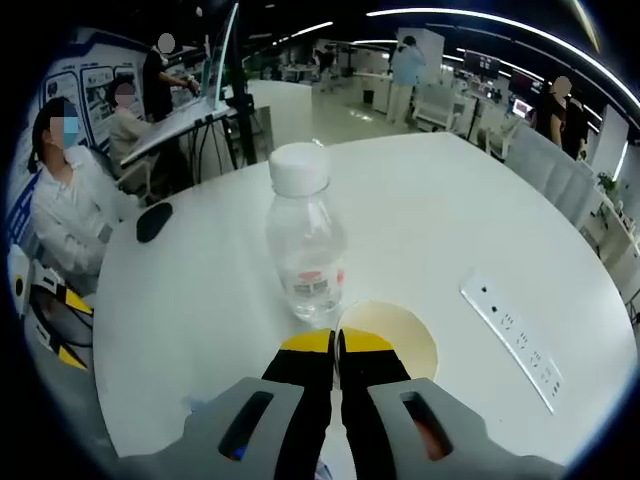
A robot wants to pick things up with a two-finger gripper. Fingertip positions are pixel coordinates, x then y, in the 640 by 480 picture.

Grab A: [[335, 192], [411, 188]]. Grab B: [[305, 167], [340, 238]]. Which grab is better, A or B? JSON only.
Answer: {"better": "B", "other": "finger_hits_object"}

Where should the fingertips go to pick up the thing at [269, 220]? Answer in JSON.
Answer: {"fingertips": [[257, 212], [348, 201]]}

